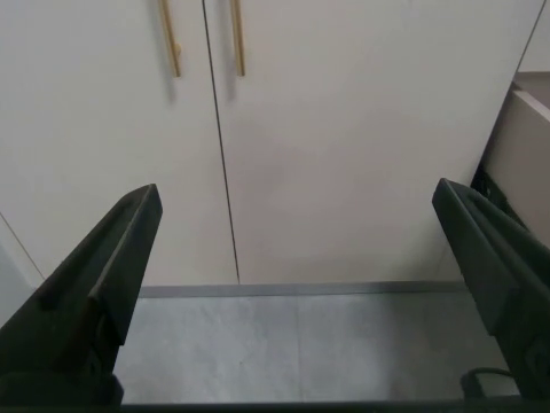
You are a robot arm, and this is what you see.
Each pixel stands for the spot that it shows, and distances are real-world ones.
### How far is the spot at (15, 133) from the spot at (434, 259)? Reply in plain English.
~779 millimetres

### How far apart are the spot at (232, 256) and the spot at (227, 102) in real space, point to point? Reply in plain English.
Roughly 326 millimetres in a straight line.

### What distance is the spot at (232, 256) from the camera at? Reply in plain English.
The spot at (232, 256) sits about 739 millimetres away.

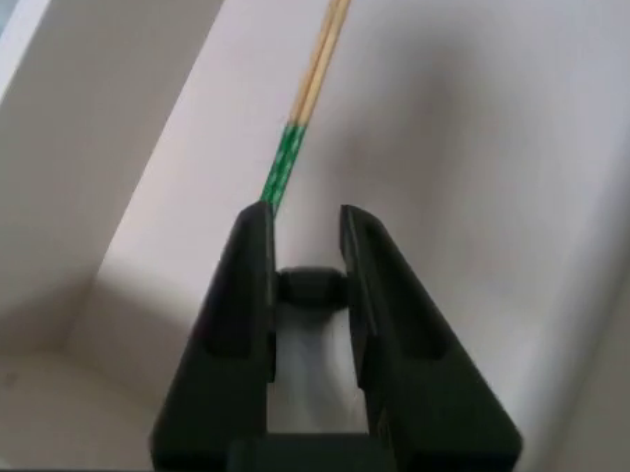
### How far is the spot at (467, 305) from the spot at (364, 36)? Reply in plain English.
~206 millimetres

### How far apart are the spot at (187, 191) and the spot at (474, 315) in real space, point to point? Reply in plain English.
Roughly 223 millimetres in a straight line.

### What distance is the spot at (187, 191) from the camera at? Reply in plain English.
The spot at (187, 191) sits about 342 millimetres away.

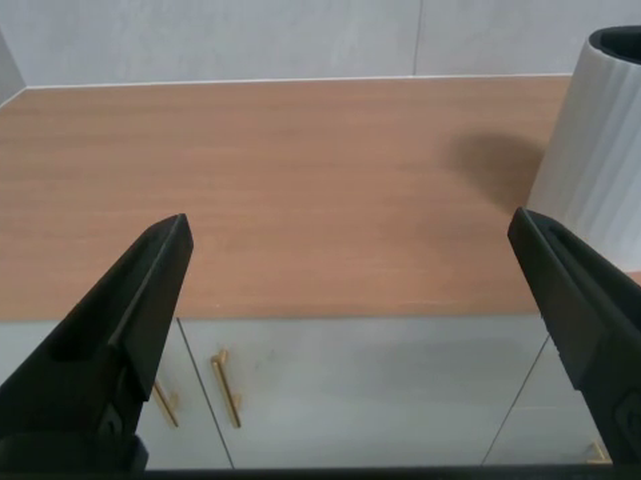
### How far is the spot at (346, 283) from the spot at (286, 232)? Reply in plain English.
~107 millimetres

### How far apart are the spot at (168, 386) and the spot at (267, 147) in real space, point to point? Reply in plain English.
Roughly 371 millimetres in a straight line.

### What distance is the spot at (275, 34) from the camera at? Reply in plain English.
The spot at (275, 34) sits about 835 millimetres away.

